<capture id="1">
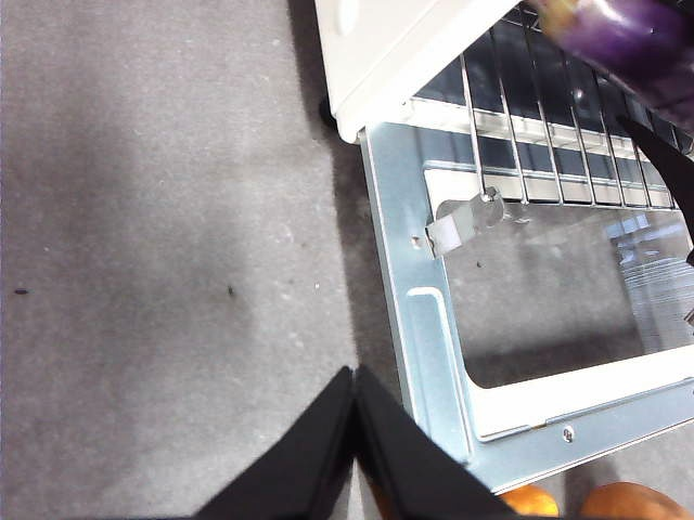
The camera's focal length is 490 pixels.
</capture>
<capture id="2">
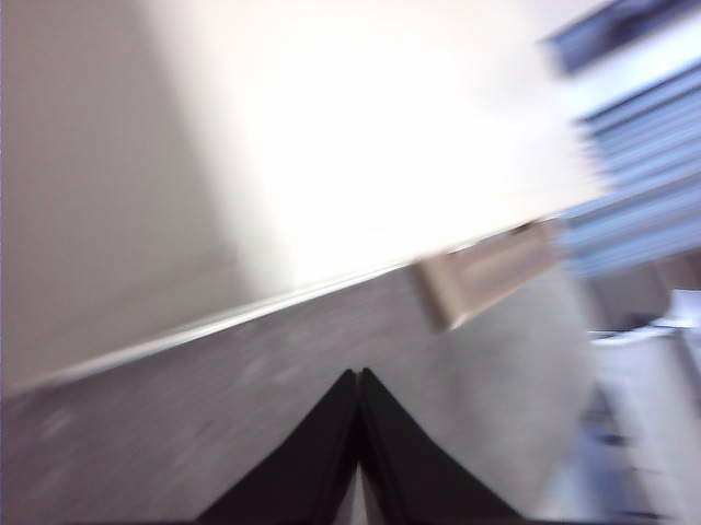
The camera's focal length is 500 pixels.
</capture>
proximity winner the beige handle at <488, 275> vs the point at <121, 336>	The point at <121, 336>
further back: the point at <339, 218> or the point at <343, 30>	The point at <343, 30>
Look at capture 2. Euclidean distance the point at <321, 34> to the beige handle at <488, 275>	110 millimetres
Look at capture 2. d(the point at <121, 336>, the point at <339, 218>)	61 millimetres
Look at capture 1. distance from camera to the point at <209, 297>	207 millimetres
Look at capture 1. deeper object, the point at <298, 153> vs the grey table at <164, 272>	The point at <298, 153>
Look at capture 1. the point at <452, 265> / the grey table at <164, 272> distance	155 millimetres
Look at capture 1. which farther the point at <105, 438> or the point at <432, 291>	The point at <432, 291>
